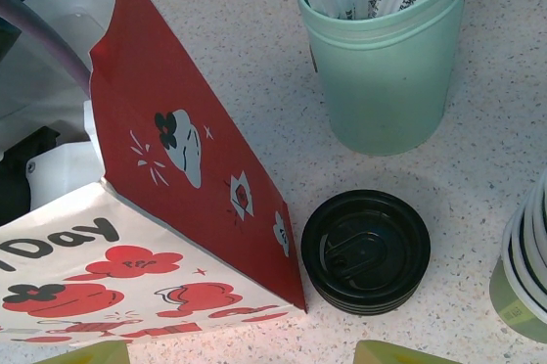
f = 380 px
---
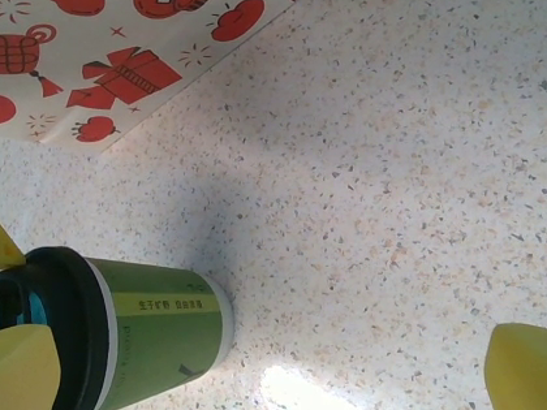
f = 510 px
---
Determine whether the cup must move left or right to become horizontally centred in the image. Right
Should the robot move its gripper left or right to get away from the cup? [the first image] Left
